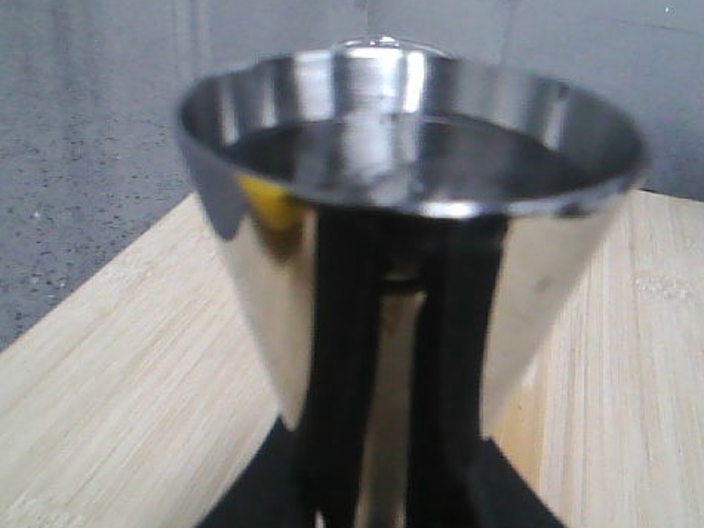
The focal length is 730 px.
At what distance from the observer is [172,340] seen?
222 millimetres

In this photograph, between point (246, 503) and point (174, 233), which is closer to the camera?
point (246, 503)

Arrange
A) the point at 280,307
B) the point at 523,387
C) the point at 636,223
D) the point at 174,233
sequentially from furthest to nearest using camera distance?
1. the point at 636,223
2. the point at 174,233
3. the point at 523,387
4. the point at 280,307

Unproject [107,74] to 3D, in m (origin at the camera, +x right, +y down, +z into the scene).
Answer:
(-0.155, -0.120, 0.470)

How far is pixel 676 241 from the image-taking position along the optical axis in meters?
0.30

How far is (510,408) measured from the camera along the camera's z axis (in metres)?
0.21

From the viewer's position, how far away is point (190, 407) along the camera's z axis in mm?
200

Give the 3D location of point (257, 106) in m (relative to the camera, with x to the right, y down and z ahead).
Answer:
(-0.012, -0.019, 0.090)

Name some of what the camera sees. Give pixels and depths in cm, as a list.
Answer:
- jigger (409, 218): 5.6 cm

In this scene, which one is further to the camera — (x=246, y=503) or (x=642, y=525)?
(x=642, y=525)

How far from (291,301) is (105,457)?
13.7 centimetres

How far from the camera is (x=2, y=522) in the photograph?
166 millimetres

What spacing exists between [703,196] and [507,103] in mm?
339

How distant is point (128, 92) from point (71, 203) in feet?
0.47

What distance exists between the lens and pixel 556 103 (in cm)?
8.9

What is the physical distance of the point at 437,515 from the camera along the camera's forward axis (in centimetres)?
8.1

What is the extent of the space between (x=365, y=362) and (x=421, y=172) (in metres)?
0.03

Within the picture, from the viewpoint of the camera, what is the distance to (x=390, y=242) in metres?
0.06
